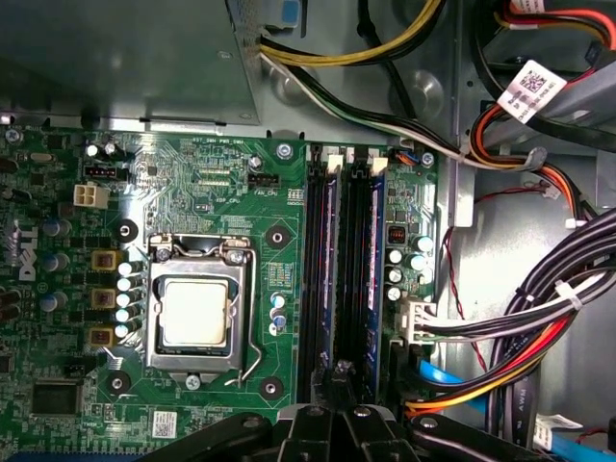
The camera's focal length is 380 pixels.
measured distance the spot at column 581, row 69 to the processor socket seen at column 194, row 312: 236 mm
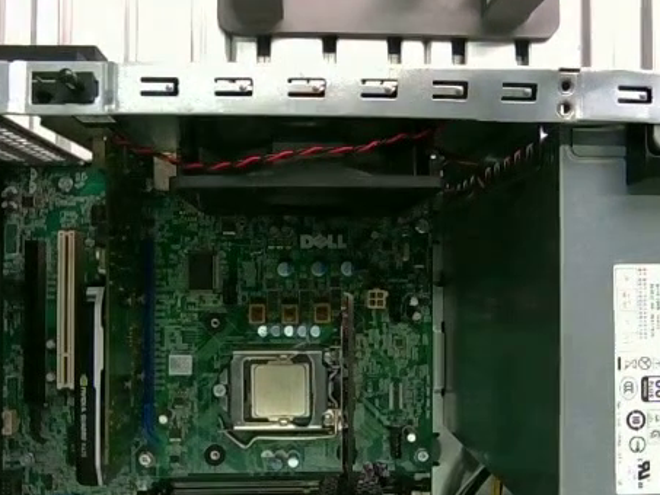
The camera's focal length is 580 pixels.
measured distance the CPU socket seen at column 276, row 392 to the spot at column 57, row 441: 126 mm
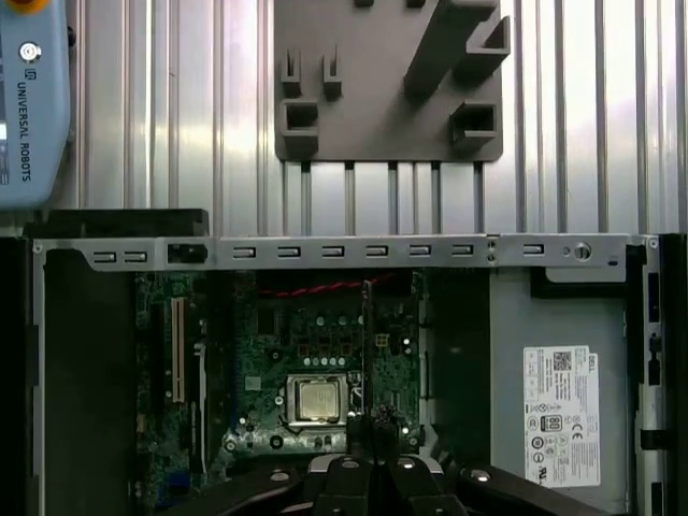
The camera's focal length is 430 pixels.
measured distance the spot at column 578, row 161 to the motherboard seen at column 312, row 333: 293 mm
